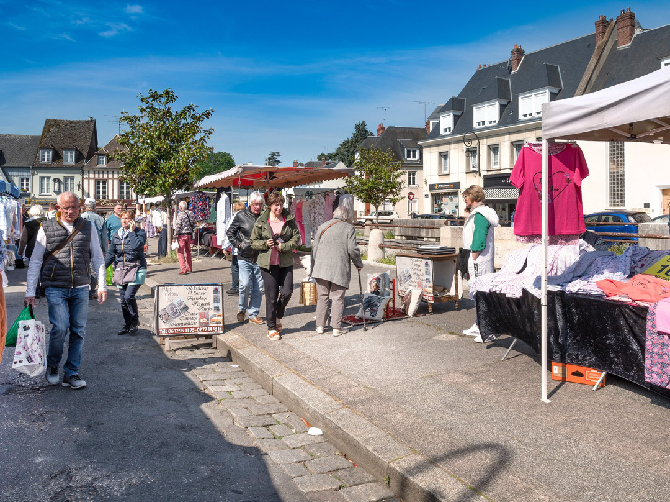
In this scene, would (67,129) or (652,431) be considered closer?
(652,431)

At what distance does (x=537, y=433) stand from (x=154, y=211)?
2314 centimetres

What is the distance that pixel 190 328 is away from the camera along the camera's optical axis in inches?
291

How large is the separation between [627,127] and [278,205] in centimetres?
416

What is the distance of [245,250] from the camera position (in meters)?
8.21

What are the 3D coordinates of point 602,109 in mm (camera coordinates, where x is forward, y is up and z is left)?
(4340, 1102, -2081)

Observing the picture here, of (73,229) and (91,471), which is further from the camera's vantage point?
(73,229)

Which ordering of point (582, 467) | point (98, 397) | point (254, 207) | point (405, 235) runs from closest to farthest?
point (582, 467) → point (98, 397) → point (254, 207) → point (405, 235)

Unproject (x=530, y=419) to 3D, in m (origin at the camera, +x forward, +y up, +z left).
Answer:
(4.31, -1.30, -1.51)

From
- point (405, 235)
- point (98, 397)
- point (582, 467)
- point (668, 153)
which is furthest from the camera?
point (668, 153)

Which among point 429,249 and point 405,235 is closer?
point 429,249

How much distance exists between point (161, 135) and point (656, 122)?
593 inches

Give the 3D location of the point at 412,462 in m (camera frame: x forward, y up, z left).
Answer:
(3.67, -1.39, -0.51)

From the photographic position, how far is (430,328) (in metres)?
7.52

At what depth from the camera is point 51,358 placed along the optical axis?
18.7 ft

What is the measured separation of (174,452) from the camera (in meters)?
4.14

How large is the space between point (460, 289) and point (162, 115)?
11901 millimetres

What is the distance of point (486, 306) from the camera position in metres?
6.02

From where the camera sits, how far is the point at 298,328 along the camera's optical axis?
792 cm

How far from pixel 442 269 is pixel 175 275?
792 centimetres

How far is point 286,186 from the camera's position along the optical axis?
43.2ft

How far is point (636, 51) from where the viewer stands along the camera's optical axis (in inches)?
1296

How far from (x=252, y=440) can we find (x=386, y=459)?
4.24 feet
